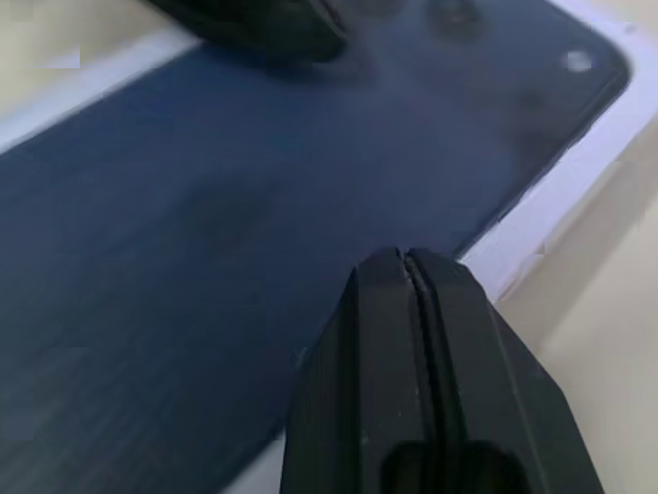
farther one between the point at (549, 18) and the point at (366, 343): the point at (549, 18)
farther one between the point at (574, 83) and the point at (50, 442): the point at (574, 83)
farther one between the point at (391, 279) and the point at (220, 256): the point at (220, 256)
